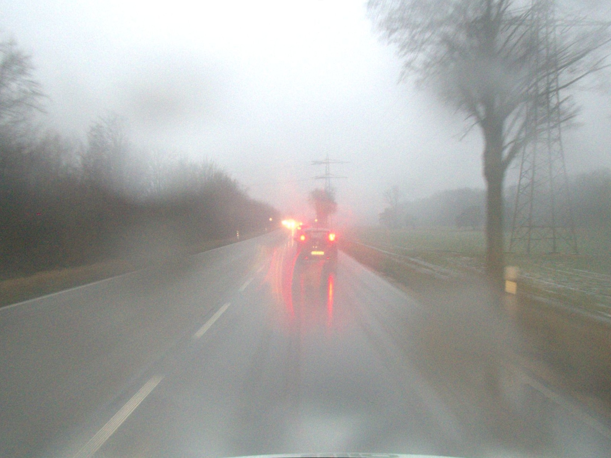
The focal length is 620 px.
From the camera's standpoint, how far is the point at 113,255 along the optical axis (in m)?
31.8

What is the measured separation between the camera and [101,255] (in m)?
30.5

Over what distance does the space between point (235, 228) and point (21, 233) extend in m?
37.3

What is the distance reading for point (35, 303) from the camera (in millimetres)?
12109

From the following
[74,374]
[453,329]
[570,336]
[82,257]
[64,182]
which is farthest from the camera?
[64,182]

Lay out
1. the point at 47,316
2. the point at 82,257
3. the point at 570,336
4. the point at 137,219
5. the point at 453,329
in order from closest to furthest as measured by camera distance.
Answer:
1. the point at 570,336
2. the point at 453,329
3. the point at 47,316
4. the point at 82,257
5. the point at 137,219

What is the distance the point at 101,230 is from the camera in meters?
30.6

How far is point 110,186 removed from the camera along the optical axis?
35.1m

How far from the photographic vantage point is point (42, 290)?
545 inches

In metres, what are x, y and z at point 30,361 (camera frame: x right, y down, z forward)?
(-3.07, 1.42, 6.97)

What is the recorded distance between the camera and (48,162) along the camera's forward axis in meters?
29.8

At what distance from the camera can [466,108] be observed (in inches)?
683

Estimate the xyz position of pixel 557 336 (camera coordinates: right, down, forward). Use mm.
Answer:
(3490, 1412, 8480)

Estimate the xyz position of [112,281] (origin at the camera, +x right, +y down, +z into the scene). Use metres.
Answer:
(-5.30, 1.38, 17.07)

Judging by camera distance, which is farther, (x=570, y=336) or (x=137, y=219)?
(x=137, y=219)

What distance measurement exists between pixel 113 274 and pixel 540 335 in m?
12.9

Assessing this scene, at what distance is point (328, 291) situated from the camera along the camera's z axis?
2365cm

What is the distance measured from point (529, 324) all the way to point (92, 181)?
30881mm

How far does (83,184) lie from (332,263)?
716 inches

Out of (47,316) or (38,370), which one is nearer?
(38,370)

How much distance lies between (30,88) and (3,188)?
7.56m

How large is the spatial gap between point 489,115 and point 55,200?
1863cm

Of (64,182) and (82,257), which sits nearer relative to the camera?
(82,257)
